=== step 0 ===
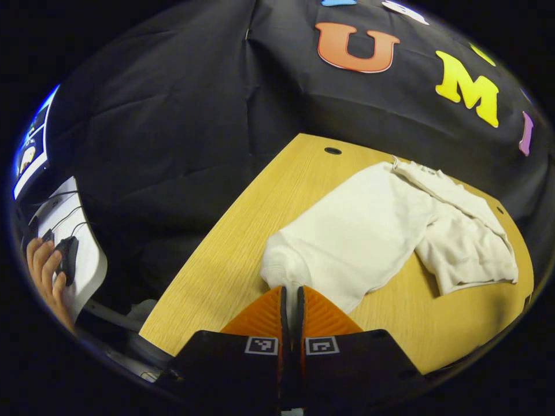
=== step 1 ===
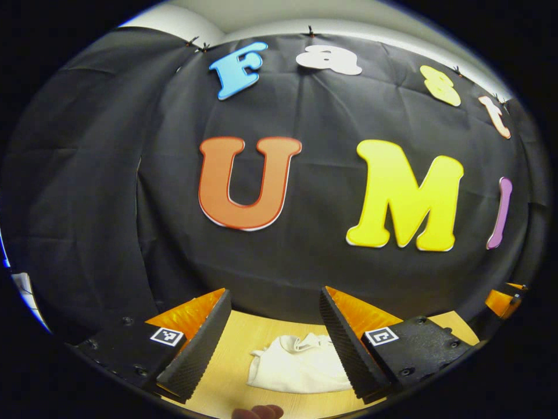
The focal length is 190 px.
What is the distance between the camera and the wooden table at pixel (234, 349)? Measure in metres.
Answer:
About 0.330 meters from the camera.
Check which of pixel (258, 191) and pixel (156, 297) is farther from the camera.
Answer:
Pixel (156, 297) is further.
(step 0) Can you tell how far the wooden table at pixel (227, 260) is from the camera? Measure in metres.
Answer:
It's about 0.203 meters away.
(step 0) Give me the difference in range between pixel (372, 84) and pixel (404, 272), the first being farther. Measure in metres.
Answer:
That's about 0.249 meters.
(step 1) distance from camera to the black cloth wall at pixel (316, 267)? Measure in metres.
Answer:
I'd estimate 0.422 meters.
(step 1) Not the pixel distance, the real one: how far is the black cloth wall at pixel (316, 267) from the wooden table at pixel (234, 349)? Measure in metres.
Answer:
Estimated: 0.329 meters.
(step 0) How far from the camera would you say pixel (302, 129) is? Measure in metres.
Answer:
Its depth is about 0.666 meters.
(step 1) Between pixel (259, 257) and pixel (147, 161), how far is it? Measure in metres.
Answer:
About 0.490 meters, straight-line.
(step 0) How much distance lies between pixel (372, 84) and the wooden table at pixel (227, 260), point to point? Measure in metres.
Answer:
Straight line: 0.708 meters.
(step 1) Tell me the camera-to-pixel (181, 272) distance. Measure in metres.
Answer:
I'd estimate 0.506 meters.
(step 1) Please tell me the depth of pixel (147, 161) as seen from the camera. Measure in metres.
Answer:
0.475 meters.
